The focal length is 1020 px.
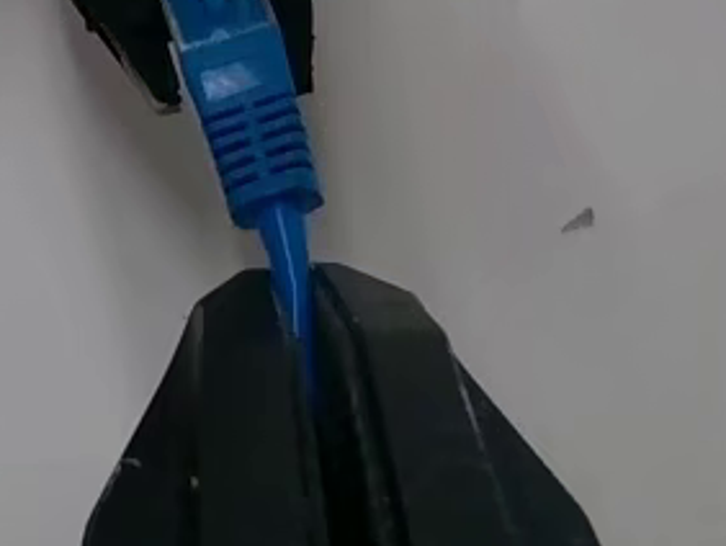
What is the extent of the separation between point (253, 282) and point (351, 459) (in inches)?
1.09

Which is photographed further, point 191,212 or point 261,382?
point 191,212

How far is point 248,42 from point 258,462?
61 millimetres

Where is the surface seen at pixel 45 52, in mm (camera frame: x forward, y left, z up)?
(174, 56, 39)

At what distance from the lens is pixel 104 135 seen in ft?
0.55

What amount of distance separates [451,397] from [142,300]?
3.66 inches

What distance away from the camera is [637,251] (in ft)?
0.58

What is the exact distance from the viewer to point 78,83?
17.2 centimetres

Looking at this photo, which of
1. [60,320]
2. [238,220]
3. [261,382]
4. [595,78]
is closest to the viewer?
[261,382]

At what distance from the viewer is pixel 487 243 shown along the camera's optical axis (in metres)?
0.17

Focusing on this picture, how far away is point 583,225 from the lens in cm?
17.6

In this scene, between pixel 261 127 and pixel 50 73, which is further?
pixel 50 73

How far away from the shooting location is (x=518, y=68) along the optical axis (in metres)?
0.19

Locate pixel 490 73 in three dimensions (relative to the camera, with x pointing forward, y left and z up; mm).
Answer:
(185, -22, 36)

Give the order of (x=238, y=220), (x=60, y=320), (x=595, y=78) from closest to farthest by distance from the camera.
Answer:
(x=238, y=220)
(x=60, y=320)
(x=595, y=78)

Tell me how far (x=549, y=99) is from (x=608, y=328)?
4.2 cm

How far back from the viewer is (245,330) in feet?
0.27

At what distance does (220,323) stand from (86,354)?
7.6 centimetres

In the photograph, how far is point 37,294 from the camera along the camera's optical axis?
156 millimetres

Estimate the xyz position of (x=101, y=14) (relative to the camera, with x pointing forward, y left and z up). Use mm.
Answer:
(119, 32, 31)

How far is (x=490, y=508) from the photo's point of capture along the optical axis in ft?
0.22

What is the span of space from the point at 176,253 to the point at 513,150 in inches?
2.39

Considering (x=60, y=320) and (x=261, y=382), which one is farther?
(x=60, y=320)
